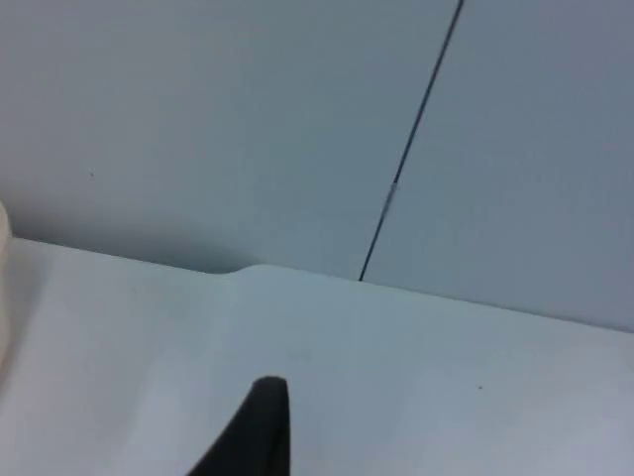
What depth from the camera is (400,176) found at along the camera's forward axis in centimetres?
52.6

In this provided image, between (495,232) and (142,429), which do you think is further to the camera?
(495,232)

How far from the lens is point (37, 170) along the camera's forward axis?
568 mm

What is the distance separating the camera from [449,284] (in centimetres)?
62.9

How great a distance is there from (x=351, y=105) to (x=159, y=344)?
0.270 metres

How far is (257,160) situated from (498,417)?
0.320 metres

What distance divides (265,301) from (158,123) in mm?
200

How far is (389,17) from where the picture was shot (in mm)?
419

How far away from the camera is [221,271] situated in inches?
25.56

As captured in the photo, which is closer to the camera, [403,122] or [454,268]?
[403,122]

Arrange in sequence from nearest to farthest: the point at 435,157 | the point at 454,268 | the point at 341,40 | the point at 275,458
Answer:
the point at 275,458 → the point at 341,40 → the point at 435,157 → the point at 454,268

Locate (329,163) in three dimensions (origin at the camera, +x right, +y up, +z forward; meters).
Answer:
(0.012, 0.080, 0.523)

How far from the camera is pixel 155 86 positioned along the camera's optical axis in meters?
0.485

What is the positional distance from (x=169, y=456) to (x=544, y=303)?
40.3 cm

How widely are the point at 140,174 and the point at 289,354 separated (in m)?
0.217

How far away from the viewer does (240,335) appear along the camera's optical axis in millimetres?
569

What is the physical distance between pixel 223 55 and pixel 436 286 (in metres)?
0.321

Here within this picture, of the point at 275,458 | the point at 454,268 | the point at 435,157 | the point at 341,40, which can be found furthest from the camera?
the point at 454,268

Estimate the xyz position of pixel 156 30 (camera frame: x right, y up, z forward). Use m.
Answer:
(-0.118, 0.166, 0.448)

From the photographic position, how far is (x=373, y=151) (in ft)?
1.666

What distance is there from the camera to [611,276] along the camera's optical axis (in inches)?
23.48

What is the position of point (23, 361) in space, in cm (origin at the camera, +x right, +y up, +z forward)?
(-24.7, -8.9, 51.5)
